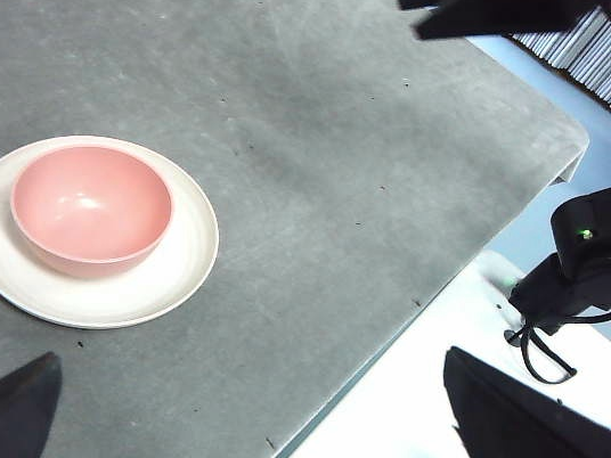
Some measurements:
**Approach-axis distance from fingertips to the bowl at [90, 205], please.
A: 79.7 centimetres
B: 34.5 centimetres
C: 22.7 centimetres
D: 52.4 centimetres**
B

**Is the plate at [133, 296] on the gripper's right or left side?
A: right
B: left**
B

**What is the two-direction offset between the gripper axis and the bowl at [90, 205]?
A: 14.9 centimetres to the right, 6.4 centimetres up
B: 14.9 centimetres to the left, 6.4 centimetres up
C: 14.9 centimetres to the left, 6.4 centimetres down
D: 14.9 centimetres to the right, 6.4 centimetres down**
C

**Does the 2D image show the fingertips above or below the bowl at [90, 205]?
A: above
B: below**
B

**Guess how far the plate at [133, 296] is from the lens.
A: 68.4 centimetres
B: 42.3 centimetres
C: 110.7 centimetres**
B

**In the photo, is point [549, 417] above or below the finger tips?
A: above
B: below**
B

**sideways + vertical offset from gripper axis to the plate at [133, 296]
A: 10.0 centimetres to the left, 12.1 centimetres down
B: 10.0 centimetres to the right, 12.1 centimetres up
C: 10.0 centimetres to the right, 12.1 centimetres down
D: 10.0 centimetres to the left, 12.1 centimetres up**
A

